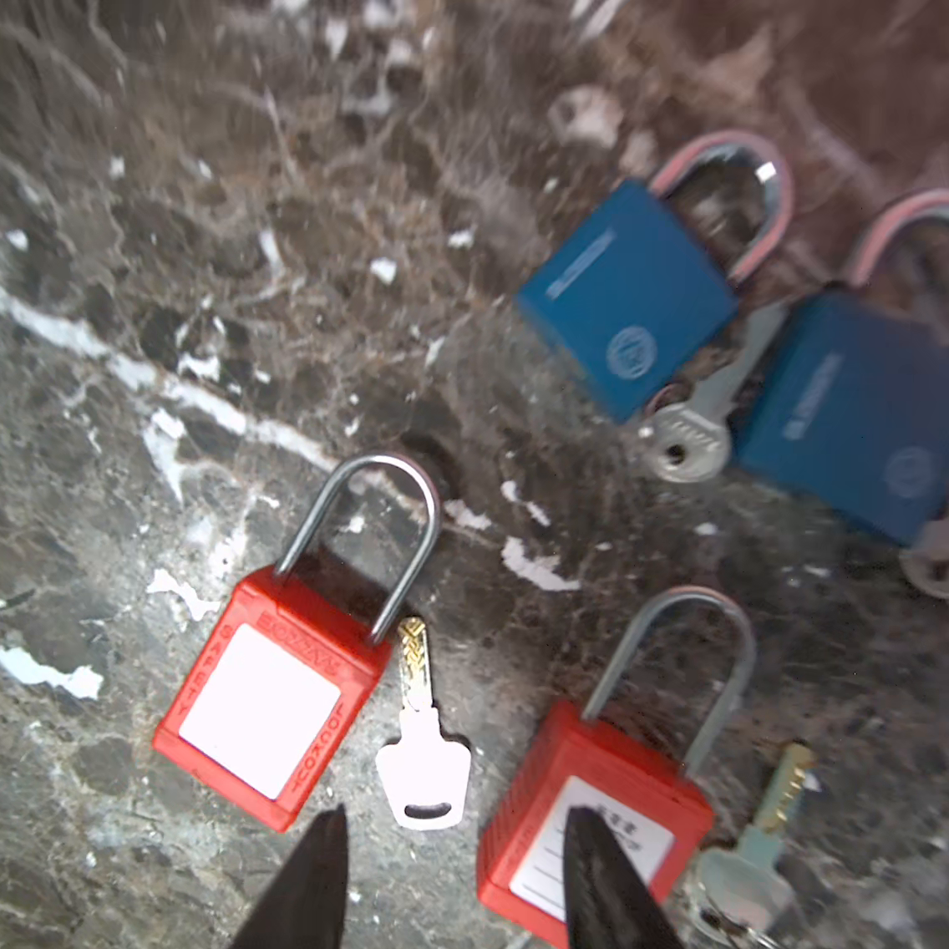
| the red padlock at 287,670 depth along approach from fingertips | 40 mm |
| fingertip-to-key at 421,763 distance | 57 mm |
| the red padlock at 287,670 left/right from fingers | left by 36 mm |
